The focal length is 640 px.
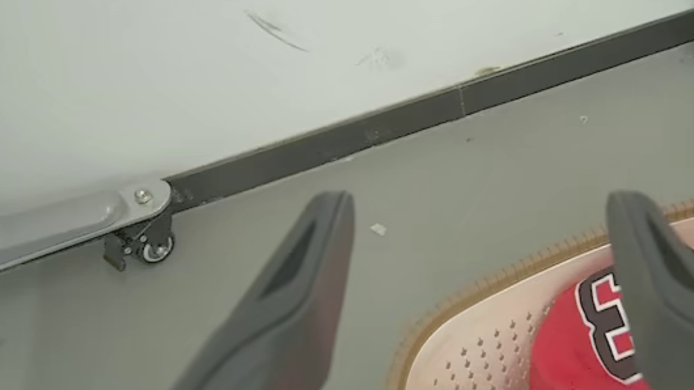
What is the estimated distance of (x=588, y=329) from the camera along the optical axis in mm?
377

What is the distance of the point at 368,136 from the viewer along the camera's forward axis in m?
0.70

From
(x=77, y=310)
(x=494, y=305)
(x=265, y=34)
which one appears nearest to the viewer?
(x=494, y=305)

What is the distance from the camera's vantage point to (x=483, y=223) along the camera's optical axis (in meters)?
0.61

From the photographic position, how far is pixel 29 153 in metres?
0.64

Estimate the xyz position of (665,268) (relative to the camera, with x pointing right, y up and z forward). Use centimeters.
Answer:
(4.2, -1.0, 8.1)

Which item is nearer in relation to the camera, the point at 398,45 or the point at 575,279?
the point at 575,279

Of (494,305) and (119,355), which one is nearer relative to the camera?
(494,305)

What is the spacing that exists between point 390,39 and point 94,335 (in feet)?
1.25

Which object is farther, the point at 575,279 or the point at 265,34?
the point at 265,34

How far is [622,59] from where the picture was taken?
2.237ft

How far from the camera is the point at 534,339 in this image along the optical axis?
0.44m

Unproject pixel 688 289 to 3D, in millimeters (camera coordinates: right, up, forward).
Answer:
(44, -13, 78)

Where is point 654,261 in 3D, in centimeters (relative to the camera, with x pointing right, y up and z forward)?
(4.1, -1.0, 8.2)

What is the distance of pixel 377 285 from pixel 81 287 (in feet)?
0.97

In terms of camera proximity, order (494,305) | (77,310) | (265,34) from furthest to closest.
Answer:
(77,310), (265,34), (494,305)

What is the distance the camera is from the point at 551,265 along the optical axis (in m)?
0.40

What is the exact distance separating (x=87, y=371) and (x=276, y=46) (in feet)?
1.07

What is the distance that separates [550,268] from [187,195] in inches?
16.72

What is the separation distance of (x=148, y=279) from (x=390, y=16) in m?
0.34

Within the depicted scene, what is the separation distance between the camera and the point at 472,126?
2.263ft

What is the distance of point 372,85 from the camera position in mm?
655

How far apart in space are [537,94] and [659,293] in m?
0.65
